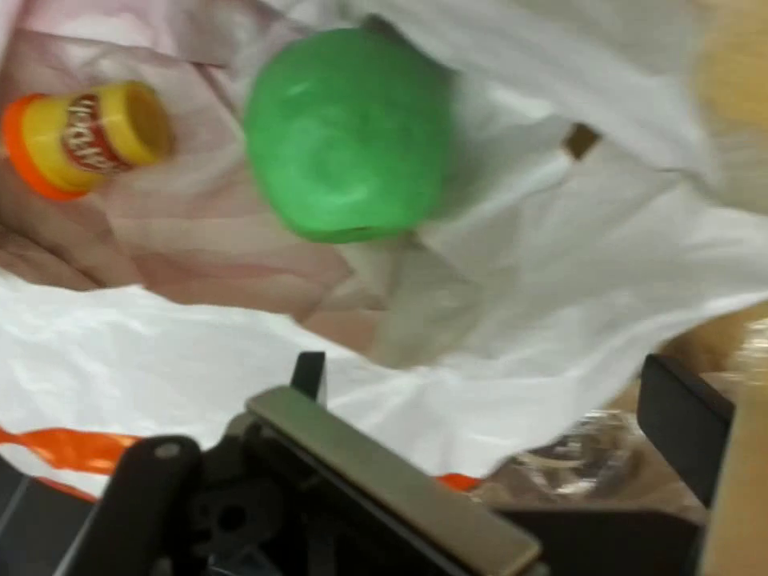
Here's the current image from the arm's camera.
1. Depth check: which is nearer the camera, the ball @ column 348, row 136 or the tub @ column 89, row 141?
the ball
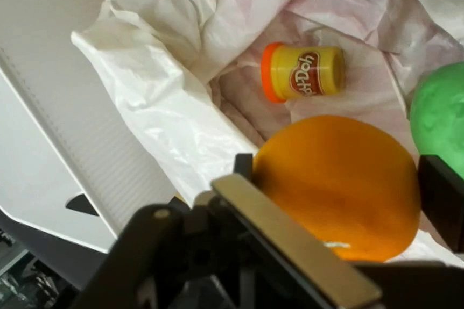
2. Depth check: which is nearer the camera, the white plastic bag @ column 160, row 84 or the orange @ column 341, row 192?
the orange
